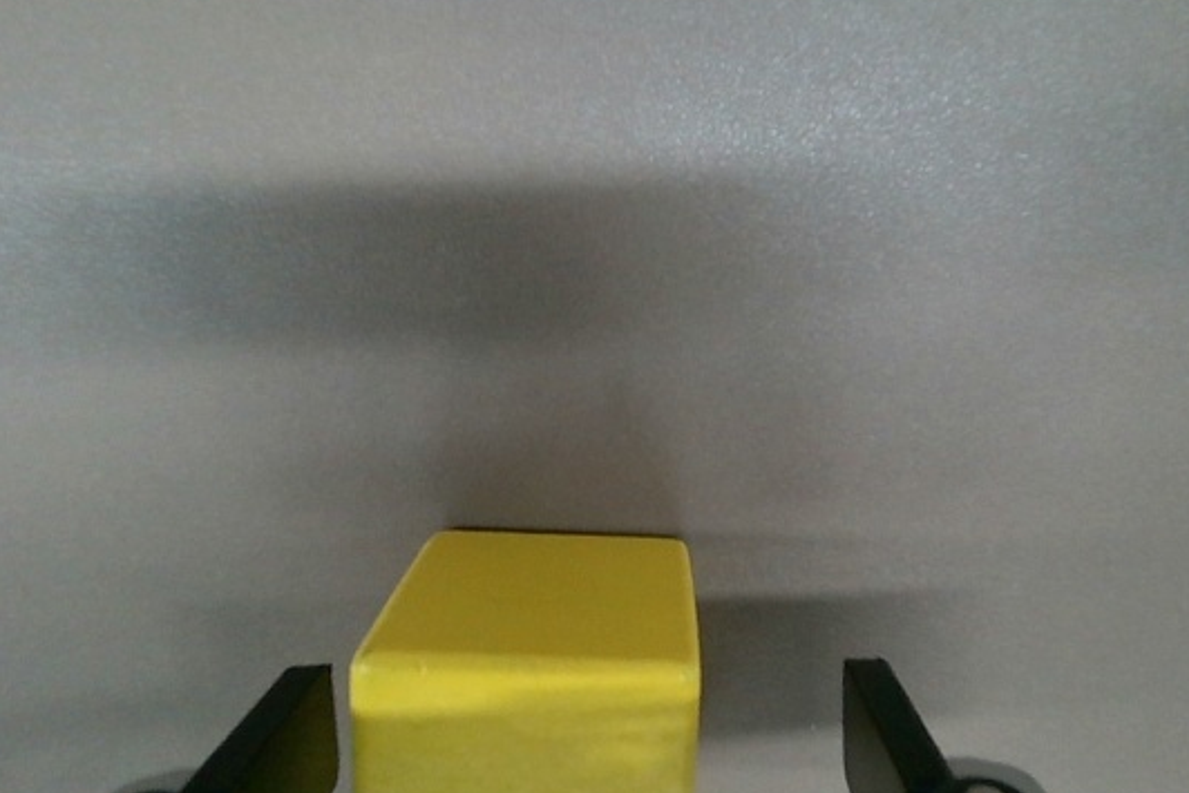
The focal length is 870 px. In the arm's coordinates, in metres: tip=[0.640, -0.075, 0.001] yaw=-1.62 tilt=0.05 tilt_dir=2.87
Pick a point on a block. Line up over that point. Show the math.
Block: pixel (526, 718)
Where the gripper would land: (590, 677)
Gap right in the image ≈ -0.006 m
Gap up in the image ≈ 0.017 m (measured parallel to the ground, though from here the point appears below the landing spot)
Image right, in the arm's axes = (cos(yaw), sin(yaw)) = (cos(-1.62), sin(-1.62)) = (-0.049, -0.999)
Image up, in the arm's axes = (-sin(yaw), cos(yaw)) = (0.999, -0.049)
Move = gap right * image right + gap up * image up = -0.006 * (-0.049, -0.999) + 0.017 * (0.999, -0.049) = (0.017, 0.005) m
Goal = tip + move = (0.640, -0.075) + (0.017, 0.005) = (0.657, -0.070) m
Distance to move = sqrt(0.017^2 + 0.005^2) = 0.018 m
Already lined up (within 0.02 m)? 0.018 < 0.02, so yes
